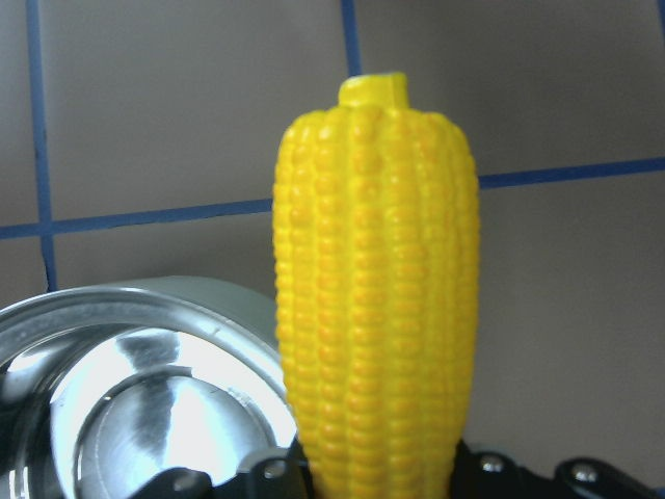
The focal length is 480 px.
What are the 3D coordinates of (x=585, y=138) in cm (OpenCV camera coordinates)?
(18.6, -8.3, 35.6)

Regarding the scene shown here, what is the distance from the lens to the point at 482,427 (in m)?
0.348

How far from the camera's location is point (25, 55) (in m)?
0.369

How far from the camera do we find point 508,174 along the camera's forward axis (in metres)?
0.356

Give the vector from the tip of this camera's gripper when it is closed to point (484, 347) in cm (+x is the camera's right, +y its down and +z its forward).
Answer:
(9.7, 1.2, 19.0)

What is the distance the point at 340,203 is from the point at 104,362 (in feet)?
0.870

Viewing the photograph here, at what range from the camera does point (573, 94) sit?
1.174ft

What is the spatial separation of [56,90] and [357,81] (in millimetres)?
345

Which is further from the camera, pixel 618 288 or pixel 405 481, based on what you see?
pixel 618 288

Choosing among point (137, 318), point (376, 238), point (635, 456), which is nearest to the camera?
point (376, 238)

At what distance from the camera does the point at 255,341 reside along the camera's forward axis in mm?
221

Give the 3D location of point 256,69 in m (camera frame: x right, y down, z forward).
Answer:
(-0.059, -0.138, 0.364)

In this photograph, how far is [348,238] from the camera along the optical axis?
0.102 metres

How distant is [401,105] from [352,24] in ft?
0.946

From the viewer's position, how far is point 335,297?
10.5cm

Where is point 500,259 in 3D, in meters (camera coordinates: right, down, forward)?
(0.122, 0.006, 0.354)

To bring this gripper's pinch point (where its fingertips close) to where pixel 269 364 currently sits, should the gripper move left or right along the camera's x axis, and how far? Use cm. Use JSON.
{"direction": "left", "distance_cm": 4.2}

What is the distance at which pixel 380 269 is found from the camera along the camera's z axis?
4.00 inches

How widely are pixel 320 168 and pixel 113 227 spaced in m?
0.305

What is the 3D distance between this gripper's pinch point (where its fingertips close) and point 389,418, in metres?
0.059

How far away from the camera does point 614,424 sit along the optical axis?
1.135 feet

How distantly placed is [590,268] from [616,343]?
57mm

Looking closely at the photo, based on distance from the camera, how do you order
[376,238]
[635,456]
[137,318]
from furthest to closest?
[635,456], [137,318], [376,238]

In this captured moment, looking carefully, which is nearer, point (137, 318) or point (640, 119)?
point (137, 318)

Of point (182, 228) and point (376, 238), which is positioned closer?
point (376, 238)

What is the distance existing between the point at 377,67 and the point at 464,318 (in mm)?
294

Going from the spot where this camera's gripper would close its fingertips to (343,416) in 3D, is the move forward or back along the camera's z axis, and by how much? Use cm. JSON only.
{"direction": "back", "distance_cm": 5.3}
